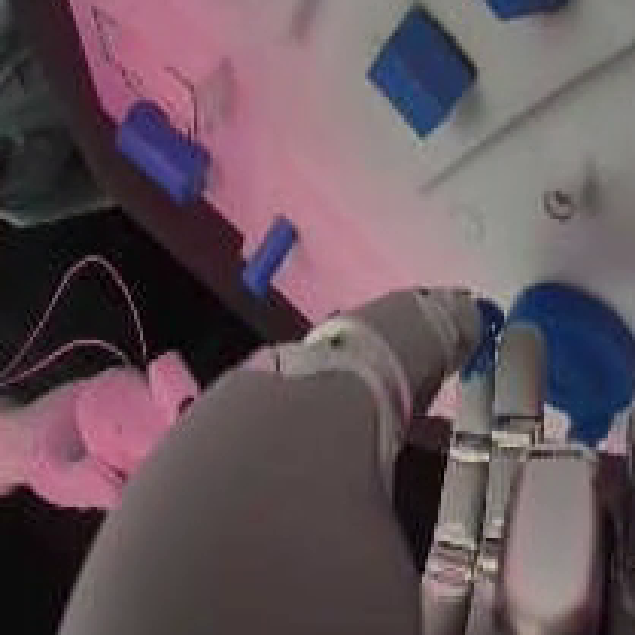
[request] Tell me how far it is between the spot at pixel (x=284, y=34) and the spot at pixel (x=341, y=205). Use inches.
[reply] It's about 3.1 in.
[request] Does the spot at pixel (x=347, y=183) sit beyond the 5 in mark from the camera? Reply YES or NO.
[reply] YES
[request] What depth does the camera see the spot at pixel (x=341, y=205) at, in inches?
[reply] That's 8.3 in.
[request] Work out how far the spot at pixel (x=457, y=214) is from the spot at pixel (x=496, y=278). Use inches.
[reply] approx 1.2 in
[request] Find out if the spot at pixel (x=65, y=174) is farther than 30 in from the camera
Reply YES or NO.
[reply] YES
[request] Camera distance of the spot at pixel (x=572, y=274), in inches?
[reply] It's 5.1 in away.
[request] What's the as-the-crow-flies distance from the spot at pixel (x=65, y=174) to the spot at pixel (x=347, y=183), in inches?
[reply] Approximately 45.1 in.
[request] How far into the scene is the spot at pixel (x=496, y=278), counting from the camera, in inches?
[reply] The depth is 6.5 in.
